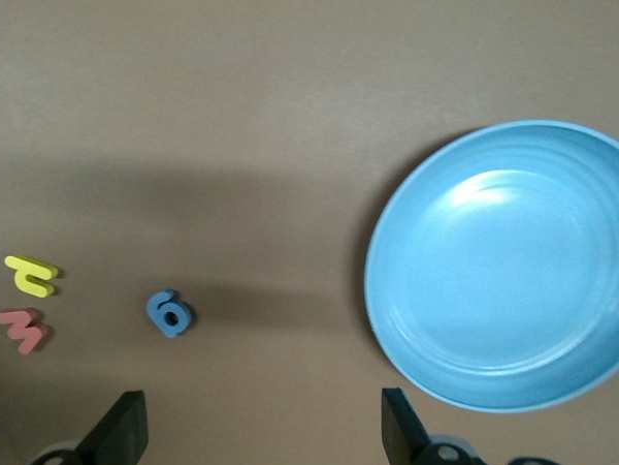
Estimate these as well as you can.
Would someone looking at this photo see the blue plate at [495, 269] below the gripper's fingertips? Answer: no
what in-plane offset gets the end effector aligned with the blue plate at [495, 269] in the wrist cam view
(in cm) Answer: right by 15 centimetres and up by 3 centimetres
